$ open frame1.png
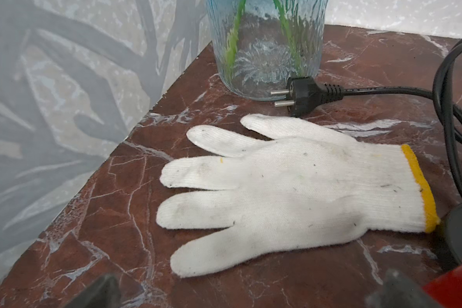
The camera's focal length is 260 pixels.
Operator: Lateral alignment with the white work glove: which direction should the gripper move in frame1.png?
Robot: right
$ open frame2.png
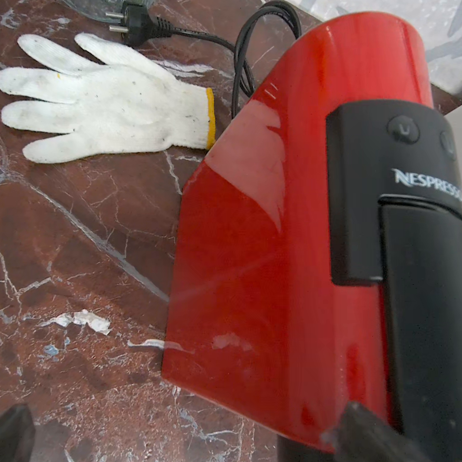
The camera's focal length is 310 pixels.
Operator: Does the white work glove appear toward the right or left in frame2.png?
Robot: left
